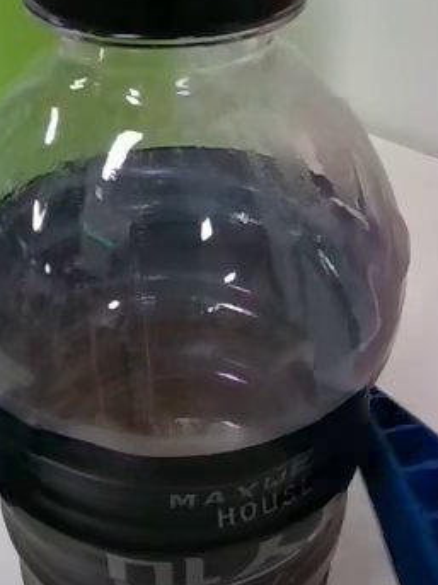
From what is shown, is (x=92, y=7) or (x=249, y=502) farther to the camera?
(x=249, y=502)

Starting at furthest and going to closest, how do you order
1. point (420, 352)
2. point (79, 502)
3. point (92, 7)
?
point (420, 352) > point (79, 502) > point (92, 7)

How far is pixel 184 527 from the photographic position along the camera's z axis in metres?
0.099

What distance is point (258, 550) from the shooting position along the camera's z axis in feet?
0.356

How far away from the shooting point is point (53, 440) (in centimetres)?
9.4

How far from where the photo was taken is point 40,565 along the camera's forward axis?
119 millimetres

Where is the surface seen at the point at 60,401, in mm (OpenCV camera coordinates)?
(-22, 15, 92)

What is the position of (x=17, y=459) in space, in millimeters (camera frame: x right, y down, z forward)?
(-30, 25, 101)

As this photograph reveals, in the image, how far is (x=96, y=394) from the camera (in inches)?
3.56

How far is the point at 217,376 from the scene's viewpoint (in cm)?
9.1

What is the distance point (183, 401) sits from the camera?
0.091m

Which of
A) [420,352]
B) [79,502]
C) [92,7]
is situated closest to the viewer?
[92,7]

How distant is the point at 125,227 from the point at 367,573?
0.478 ft

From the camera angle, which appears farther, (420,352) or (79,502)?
(420,352)

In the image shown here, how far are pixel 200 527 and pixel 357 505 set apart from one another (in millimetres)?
120

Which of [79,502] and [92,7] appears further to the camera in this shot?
[79,502]

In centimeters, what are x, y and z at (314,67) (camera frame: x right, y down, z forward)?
(5.4, -12.7, 37.2)

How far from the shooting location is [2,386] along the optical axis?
0.094 m

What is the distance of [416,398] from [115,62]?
0.186 metres

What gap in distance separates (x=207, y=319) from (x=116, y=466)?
2.4 centimetres

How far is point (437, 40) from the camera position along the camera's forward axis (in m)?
0.325

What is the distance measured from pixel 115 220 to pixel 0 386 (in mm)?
29

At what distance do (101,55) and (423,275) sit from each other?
0.227m
